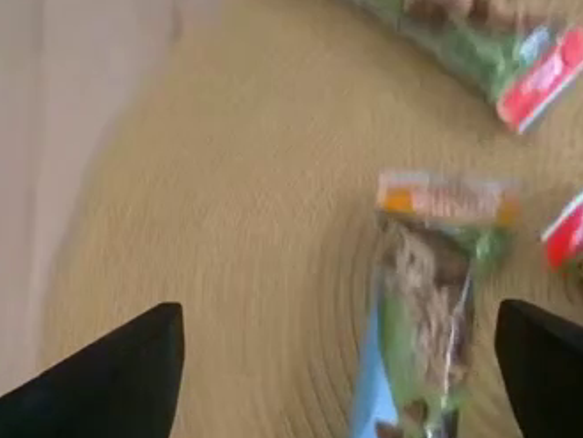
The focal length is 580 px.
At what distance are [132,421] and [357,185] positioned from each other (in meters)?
0.139

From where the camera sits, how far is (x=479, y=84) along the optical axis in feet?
0.654

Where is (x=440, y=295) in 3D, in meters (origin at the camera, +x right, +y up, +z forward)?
(0.044, -0.023, 0.169)

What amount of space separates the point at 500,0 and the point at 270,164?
102 mm

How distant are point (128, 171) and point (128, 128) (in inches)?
0.83

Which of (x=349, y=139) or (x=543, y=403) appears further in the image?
(x=349, y=139)

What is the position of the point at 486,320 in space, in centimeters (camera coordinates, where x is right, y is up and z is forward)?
(5.9, -3.1, 17.5)

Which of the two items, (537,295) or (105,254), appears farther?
(105,254)

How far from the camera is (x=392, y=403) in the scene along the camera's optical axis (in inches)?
6.26

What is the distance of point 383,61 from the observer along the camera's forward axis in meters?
0.221

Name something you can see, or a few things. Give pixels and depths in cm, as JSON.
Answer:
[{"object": "orange-and-blue bar", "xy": [422, 346], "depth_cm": 16.4}]

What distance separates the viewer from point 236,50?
24.3cm

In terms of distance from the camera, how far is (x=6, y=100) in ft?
0.897

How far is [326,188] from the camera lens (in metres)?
0.206

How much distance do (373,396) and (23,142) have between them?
19.4 cm

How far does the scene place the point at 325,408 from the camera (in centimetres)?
17.8

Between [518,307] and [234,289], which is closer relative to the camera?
[518,307]

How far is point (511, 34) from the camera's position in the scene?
19.8 centimetres
